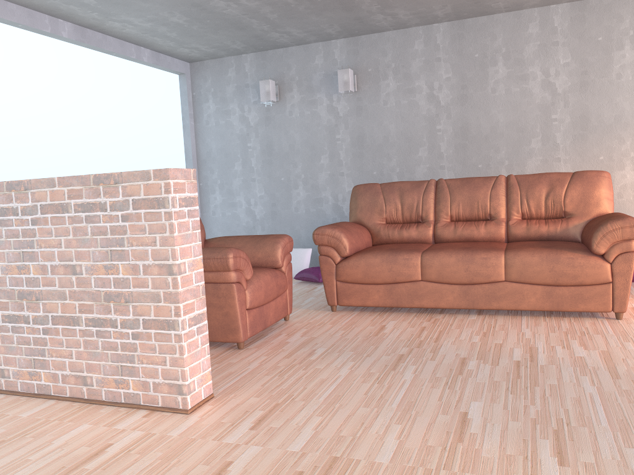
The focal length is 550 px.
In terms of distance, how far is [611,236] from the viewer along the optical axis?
3.42 metres

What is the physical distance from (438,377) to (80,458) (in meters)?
1.59

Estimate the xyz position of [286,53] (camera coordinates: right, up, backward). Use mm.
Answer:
(-323, 1983, -5910)

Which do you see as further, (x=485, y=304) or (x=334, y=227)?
(x=334, y=227)

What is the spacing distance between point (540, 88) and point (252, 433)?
4.30m

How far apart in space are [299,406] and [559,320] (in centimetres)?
203

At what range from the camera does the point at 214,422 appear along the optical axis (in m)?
2.26

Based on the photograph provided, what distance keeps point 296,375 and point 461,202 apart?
2.29 m

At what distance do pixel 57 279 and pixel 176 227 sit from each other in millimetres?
704

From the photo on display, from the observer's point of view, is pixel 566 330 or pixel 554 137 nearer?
pixel 566 330

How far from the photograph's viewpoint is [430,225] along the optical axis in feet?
14.6

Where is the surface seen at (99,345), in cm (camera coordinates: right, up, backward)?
(-99, -49, -251)

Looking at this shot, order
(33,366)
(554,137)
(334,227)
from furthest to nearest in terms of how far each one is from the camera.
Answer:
(554,137) > (334,227) > (33,366)

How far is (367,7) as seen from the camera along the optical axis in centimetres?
472

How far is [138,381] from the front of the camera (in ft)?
8.03

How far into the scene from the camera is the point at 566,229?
407cm

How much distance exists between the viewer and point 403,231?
14.7ft

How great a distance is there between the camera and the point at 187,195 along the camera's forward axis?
7.86 ft

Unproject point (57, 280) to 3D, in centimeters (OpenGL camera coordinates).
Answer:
(-121, -20, -256)

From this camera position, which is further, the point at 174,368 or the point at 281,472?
the point at 174,368

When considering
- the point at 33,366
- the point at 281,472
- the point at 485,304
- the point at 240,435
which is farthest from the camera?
the point at 485,304

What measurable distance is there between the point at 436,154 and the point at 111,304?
3839 mm

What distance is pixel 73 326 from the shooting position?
100 inches
